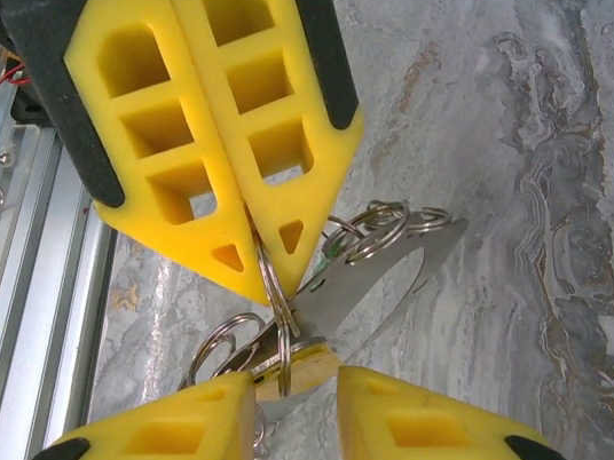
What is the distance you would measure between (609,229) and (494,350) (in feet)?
0.357

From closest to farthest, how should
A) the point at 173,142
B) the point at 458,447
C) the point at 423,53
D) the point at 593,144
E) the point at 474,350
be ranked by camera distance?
the point at 458,447 < the point at 173,142 < the point at 474,350 < the point at 593,144 < the point at 423,53

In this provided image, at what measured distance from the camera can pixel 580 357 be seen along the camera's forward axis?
0.815ft

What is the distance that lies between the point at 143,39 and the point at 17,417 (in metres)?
0.252

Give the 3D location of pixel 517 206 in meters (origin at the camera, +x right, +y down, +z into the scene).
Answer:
(0.132, -0.015, 0.284)

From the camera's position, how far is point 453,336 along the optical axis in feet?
0.832

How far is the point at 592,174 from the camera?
0.956 feet

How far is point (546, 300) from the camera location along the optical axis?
0.261 meters

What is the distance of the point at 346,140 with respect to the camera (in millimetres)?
81

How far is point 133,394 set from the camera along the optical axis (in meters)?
0.244

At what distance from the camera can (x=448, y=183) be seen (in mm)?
291

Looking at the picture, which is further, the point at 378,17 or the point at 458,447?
the point at 378,17

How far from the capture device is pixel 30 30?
0.228ft

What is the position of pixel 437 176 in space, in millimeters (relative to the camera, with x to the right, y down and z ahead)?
(84, -35, 293)

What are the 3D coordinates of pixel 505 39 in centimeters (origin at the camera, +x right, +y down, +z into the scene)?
(15.0, -14.4, 33.7)

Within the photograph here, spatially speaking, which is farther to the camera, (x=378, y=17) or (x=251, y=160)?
(x=378, y=17)

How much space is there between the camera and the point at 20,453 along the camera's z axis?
0.234 metres

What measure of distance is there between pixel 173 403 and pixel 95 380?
0.205 m

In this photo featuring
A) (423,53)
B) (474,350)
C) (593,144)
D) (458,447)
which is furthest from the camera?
(423,53)

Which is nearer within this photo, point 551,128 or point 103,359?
point 103,359

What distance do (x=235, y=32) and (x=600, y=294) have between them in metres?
0.266
